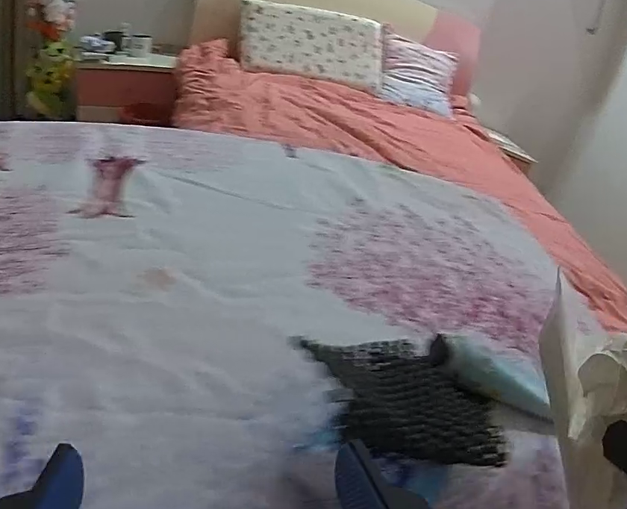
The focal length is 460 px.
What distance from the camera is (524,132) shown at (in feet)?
9.197

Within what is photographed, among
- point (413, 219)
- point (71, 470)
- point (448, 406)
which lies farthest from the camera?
point (413, 219)

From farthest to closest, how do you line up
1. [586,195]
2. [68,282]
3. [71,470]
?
[586,195]
[68,282]
[71,470]

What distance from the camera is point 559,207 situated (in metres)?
3.036

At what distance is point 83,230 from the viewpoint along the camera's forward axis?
24.9 cm

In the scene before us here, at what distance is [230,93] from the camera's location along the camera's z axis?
4.738 feet

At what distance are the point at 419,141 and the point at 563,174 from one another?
1965 mm

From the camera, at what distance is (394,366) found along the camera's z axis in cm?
19.4

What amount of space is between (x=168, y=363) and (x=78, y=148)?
24.0 cm

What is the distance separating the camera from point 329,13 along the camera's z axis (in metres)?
1.954

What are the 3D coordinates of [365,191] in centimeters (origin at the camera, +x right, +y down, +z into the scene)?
(4.8, -5.7, 41.2)

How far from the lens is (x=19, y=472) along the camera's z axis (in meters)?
0.123

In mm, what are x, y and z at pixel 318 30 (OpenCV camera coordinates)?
(71, -1027, 1939)

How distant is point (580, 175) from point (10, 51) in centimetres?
350.8

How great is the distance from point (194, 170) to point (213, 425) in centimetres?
23.3

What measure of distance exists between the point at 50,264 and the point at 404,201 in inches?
12.22

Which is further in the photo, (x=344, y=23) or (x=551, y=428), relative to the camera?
(x=344, y=23)

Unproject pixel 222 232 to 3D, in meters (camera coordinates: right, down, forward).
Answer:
(-0.057, -0.014, 0.287)

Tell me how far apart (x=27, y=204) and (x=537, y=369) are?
0.352 metres

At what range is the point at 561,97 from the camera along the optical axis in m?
2.697

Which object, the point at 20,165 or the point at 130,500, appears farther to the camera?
the point at 20,165

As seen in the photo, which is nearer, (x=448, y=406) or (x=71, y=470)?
(x=71, y=470)

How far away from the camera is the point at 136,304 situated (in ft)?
0.695
